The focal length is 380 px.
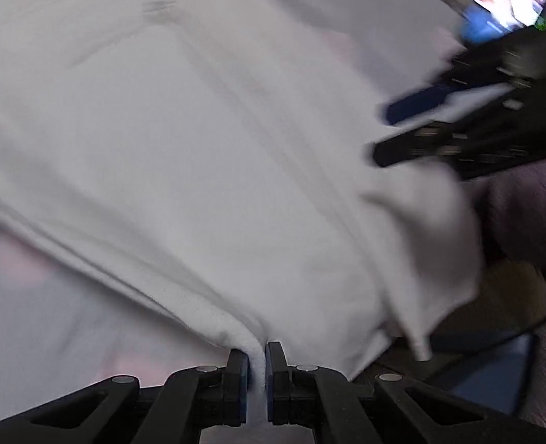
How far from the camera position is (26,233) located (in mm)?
277

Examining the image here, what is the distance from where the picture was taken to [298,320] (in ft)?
0.942

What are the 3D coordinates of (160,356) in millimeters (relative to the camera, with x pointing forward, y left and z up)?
(265, 84, -100)

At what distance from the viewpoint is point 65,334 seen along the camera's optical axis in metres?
0.260

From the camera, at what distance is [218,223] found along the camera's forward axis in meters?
0.307

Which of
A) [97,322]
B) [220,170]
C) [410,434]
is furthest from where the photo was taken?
[220,170]

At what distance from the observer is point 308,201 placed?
32.4 cm

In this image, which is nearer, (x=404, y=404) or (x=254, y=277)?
(x=404, y=404)

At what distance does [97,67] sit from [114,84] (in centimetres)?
4.0

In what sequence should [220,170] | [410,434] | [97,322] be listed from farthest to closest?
[220,170] > [97,322] > [410,434]

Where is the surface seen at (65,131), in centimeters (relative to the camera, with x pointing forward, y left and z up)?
(32.5, 19.9, 9.2)

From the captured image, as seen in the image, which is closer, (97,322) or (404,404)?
(404,404)

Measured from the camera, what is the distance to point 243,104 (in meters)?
0.357

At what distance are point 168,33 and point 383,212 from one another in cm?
30.5

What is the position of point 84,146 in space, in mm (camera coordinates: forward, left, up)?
(322, 174, 74)

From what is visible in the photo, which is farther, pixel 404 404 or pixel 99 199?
pixel 99 199

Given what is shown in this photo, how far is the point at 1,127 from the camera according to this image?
0.318 metres

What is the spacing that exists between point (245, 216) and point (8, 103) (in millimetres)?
293

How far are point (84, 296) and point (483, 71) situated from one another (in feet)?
1.125

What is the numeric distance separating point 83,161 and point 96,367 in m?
0.181

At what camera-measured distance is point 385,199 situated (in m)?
0.335

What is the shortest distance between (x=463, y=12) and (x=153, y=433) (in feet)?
1.988

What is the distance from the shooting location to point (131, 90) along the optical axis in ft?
1.159
